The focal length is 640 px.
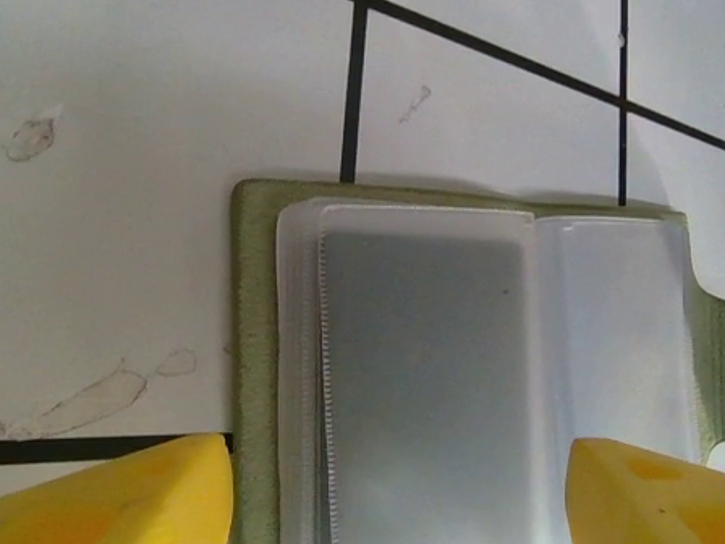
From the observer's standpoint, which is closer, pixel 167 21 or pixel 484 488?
pixel 167 21

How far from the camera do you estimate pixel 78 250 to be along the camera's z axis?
11.3 cm

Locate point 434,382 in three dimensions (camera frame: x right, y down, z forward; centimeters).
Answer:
(1.6, 2.4, 13.8)

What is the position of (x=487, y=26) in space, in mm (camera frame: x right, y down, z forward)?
(34, -66, 168)

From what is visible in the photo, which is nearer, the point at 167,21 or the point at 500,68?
the point at 167,21

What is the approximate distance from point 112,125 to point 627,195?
0.153 metres

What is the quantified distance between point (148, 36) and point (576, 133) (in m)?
0.124

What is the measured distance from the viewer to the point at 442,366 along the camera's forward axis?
0.139 meters

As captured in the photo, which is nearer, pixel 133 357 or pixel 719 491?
pixel 719 491

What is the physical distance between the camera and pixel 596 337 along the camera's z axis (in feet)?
0.552

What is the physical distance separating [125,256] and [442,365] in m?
0.068

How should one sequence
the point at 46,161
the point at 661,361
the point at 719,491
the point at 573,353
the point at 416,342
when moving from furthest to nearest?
the point at 661,361 > the point at 573,353 > the point at 416,342 > the point at 46,161 > the point at 719,491

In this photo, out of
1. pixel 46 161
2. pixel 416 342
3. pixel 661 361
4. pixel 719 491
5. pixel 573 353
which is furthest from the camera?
pixel 661 361

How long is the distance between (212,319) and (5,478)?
1.65 inches

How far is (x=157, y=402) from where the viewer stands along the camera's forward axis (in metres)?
0.119

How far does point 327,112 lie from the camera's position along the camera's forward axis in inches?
5.53

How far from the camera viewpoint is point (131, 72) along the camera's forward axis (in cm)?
11.8

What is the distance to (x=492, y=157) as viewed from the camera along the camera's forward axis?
0.167m

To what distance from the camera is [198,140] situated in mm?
125

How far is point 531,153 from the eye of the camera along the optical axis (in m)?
0.175

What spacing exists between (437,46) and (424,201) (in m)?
0.044

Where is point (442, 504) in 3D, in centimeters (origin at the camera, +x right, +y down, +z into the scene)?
(1.7, 4.9, 13.8)
